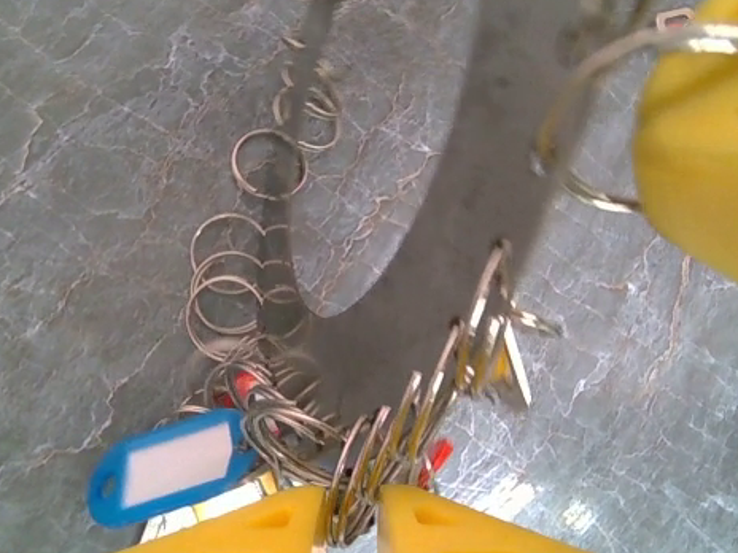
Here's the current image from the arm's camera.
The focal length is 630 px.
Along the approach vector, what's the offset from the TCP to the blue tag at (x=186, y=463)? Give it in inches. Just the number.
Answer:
1.8
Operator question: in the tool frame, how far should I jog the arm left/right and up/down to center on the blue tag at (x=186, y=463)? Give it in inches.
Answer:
left: 1.6, then down: 1.3
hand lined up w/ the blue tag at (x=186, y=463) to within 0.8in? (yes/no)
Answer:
No
